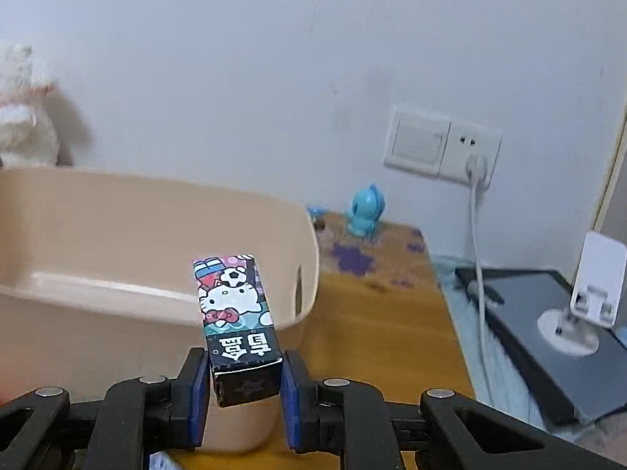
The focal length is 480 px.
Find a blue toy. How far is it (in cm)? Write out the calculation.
Location: (370, 203)
Opposite edges: (355, 235), (375, 186)
Size in the image = √((375 - 355)² + (235 - 186)²) = 53 px
Physical size ≈ 7.5 cm
Depth = focal length × physical size / size in the image = 480 × 7.5 / 53 = 67.9 cm
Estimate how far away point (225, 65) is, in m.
0.66
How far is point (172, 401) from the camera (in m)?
0.10
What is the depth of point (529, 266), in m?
0.71
